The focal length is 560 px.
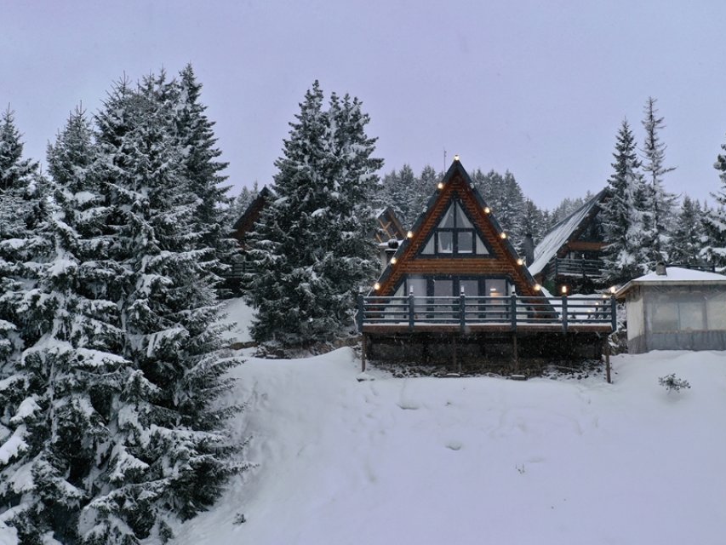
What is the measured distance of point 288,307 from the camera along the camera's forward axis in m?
27.7

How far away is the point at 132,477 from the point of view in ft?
46.5

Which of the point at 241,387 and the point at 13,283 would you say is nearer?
the point at 13,283

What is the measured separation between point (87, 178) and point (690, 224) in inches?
1903

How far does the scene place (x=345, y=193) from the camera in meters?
30.3

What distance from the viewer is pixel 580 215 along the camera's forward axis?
1552 inches

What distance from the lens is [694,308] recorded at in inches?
927

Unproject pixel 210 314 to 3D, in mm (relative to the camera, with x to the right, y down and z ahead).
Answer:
(-4126, 1164, 16183)

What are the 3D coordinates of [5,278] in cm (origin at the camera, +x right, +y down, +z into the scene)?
(-871, 16, 1512)

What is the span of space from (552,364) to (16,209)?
60.5ft

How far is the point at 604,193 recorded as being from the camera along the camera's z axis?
38.3 meters

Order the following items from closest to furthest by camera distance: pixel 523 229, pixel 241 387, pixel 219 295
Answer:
pixel 241 387 → pixel 219 295 → pixel 523 229

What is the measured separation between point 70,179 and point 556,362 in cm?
1765

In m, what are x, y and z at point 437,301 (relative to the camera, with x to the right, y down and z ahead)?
(3.31, 1.28, 24.21)

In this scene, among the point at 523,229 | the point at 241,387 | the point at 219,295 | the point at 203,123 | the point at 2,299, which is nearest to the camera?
the point at 2,299

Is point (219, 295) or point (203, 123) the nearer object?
point (203, 123)

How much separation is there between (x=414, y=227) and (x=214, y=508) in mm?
13719

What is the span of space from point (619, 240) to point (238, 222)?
25.3 m

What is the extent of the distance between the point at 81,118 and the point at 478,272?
1577 centimetres

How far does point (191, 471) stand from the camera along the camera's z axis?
47.8 feet

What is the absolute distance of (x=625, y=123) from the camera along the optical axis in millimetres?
33861

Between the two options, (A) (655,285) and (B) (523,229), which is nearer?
(A) (655,285)

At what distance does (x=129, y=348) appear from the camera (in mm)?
15577
